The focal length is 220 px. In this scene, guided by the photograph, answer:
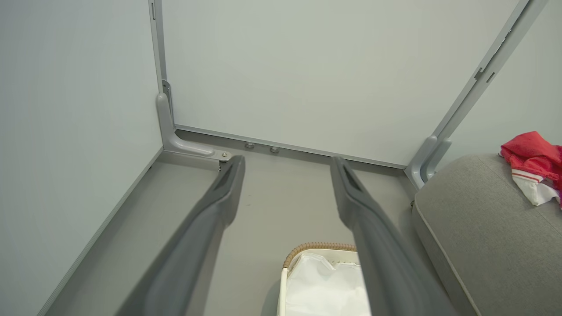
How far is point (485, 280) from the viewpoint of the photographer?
1.441ft

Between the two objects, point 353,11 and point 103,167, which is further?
point 353,11

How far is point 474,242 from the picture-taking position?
18.92 inches

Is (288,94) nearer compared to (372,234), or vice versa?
(372,234)

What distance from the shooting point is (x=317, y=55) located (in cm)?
67.1

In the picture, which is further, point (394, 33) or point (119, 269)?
point (394, 33)

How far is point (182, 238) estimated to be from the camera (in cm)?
6.8

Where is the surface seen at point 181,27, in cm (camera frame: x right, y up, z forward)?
(-30.2, 41.9, 62.6)

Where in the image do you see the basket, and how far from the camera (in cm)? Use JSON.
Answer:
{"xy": [318, 248], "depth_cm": 46.7}

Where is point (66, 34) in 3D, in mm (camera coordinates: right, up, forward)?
(-324, 199, 295)

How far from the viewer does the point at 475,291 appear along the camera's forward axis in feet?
1.492

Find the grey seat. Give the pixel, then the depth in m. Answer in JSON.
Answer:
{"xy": [474, 228], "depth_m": 0.488}

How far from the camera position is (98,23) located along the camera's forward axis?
35.1cm

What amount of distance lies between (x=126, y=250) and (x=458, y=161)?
93.0cm

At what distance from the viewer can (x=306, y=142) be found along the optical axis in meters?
0.871

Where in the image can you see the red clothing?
(533, 160)

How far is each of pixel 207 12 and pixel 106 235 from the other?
2.237 ft

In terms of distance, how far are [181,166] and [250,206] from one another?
31.4cm

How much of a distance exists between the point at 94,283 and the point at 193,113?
59.0 cm

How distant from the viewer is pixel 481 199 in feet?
1.614
